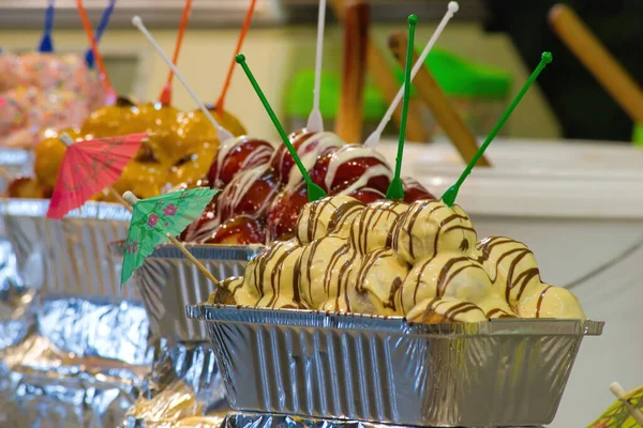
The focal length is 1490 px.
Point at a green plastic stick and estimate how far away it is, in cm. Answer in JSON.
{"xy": [397, 178], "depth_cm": 70.3}
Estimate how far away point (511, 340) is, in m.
0.637
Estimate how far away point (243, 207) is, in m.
0.800
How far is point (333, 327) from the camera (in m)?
0.649
